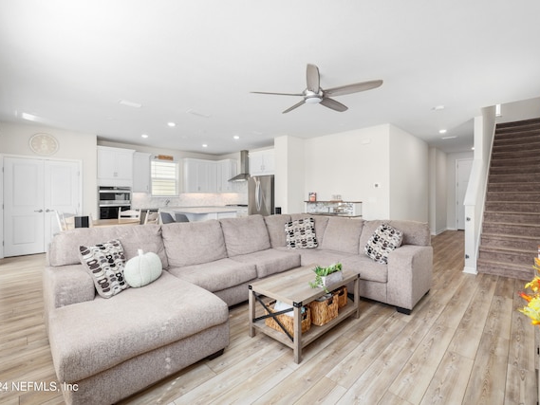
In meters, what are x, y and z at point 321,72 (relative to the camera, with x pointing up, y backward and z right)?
(1.44, -3.00, 0.57)

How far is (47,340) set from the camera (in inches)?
92.6

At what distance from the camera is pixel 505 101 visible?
12.9 ft

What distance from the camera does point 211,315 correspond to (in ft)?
6.33

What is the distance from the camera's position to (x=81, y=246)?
2.35m

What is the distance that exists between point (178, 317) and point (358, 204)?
4.69 m

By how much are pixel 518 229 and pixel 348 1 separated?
4.76 metres

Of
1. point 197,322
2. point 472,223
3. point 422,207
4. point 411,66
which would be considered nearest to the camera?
point 197,322

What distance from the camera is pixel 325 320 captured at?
7.57 feet

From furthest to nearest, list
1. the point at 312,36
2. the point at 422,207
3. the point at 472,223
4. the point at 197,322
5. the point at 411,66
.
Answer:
the point at 422,207 → the point at 472,223 → the point at 411,66 → the point at 312,36 → the point at 197,322

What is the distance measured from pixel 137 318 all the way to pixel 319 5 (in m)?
2.47

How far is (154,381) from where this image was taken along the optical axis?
5.59ft

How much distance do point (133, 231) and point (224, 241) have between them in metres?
1.05

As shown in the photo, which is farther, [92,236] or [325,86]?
[325,86]

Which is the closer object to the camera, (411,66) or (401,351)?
(401,351)

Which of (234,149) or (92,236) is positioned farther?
(234,149)

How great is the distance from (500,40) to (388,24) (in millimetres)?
1101

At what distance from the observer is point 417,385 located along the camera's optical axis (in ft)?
5.73

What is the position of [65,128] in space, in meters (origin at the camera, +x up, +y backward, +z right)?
(1.51, -5.68, -4.18)

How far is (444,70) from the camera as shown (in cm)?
293

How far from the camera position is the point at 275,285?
7.57ft

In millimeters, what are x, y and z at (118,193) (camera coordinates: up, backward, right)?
(206, -6625, -3626)

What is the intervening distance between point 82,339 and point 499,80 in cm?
465
